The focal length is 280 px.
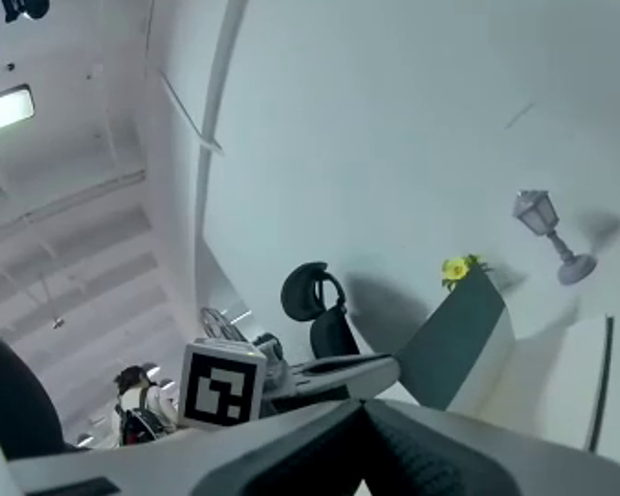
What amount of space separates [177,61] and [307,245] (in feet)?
4.275

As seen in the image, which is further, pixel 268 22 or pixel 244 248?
pixel 244 248

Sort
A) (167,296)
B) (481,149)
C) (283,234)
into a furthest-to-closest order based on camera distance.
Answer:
(167,296) → (283,234) → (481,149)

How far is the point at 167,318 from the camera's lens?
5.147m

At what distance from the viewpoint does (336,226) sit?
97.6 cm

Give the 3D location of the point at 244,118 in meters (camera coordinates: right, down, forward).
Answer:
(-0.297, -0.559, 1.168)

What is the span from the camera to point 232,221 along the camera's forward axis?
1680 mm

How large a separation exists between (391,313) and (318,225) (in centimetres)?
42.5

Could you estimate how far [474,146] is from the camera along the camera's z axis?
51.9 cm

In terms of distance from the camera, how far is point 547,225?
1.160 ft

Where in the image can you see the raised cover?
[457, 337]

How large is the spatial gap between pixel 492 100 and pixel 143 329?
19.435 ft

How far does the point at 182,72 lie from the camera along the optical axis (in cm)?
138.0

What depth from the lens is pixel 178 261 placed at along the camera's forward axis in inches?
124.07

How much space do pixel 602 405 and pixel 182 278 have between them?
370.4 centimetres

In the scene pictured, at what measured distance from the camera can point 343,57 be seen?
0.687m

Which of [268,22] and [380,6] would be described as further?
[268,22]

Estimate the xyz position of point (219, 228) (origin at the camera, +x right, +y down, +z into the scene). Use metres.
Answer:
(-0.624, -0.131, 1.919)
